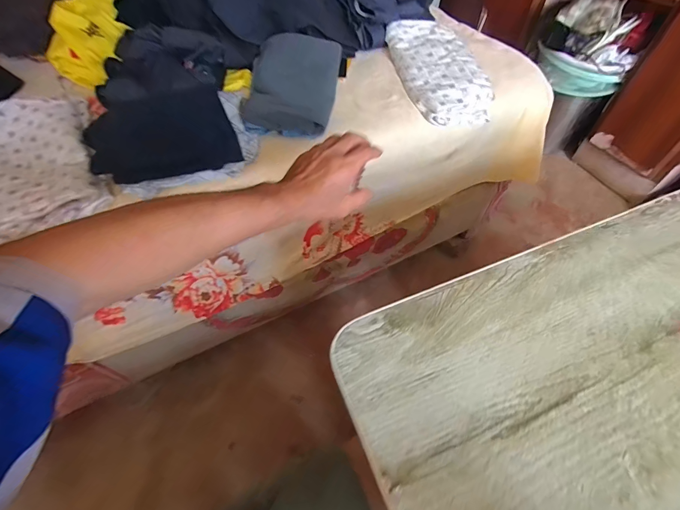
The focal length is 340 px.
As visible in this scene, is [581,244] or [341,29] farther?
[341,29]

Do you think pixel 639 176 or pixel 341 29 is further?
pixel 639 176

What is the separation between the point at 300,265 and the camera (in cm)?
73.1

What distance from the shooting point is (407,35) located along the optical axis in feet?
2.40

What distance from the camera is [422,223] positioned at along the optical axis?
83.9cm

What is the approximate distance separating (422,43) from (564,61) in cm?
77.1

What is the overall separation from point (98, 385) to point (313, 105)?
2.382ft

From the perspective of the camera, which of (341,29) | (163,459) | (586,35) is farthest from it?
(586,35)

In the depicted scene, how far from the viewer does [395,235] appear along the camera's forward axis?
2.691ft

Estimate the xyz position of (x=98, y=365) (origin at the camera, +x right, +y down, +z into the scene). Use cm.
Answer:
(-47.5, 21.8, 66.9)

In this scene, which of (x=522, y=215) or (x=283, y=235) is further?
(x=522, y=215)

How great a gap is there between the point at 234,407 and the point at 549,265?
81.6cm

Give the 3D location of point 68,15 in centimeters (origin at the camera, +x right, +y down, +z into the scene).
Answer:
(-51.0, -45.1, 63.9)

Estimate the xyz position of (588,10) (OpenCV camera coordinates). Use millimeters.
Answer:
(807, -796, 1107)

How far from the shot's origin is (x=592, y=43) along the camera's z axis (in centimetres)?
110.5

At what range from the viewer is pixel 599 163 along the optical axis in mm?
1325

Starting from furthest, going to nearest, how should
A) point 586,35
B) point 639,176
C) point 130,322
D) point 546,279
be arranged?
point 639,176 → point 586,35 → point 130,322 → point 546,279

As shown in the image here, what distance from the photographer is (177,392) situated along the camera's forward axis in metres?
0.89

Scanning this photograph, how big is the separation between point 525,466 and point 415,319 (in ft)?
0.47

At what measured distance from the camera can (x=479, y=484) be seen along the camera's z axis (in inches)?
10.25

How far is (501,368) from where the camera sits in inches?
12.23

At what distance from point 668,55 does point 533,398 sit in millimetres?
1360

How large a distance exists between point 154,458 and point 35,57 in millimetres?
934
